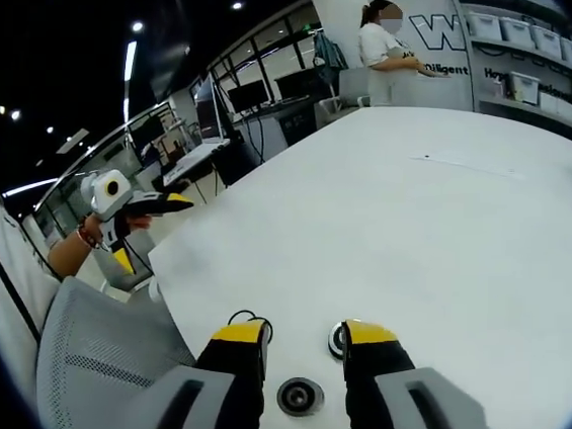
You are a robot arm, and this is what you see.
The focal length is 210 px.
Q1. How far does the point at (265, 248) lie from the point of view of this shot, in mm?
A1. about 353 mm

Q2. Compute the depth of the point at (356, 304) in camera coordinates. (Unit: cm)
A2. about 21.7 cm

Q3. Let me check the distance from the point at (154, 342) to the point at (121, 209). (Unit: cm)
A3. about 22.2 cm

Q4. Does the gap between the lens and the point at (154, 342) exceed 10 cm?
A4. yes

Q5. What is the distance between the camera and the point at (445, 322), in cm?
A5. about 15.3 cm

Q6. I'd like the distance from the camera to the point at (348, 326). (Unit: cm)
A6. about 9.4 cm

